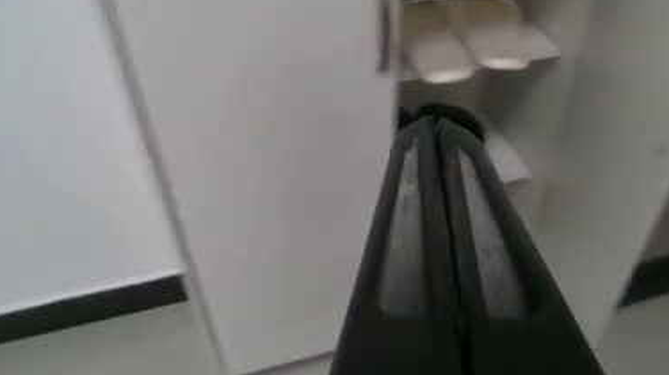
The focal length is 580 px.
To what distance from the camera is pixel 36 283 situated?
3.551 feet

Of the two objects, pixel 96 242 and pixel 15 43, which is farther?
pixel 96 242

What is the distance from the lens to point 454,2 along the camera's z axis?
2.468 ft

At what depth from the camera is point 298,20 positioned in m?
0.536

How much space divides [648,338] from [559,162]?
0.539 meters

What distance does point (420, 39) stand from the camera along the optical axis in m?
0.725

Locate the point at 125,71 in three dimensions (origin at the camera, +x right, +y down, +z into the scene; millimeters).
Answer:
(-180, -101, 519)

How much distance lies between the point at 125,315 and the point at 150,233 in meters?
0.213

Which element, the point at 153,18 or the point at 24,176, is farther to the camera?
the point at 24,176

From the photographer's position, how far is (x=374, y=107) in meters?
0.630

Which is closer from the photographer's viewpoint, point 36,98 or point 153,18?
point 153,18

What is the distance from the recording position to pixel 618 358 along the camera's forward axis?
1081 millimetres

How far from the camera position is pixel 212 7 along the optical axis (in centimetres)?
50.7

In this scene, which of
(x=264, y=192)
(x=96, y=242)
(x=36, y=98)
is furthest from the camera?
(x=96, y=242)

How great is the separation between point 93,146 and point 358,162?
467 millimetres

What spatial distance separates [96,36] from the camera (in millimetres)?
795

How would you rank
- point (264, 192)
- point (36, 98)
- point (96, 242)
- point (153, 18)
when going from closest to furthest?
point (153, 18) < point (264, 192) < point (36, 98) < point (96, 242)

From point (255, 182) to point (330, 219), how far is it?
12.1cm

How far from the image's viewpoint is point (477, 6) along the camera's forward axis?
0.763 meters

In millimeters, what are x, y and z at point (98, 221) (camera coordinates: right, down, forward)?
(-396, 56, 1025)

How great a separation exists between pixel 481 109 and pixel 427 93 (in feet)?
0.373

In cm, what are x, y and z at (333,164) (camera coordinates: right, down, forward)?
(0.0, -2.7, 66.9)

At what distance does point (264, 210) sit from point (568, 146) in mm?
428
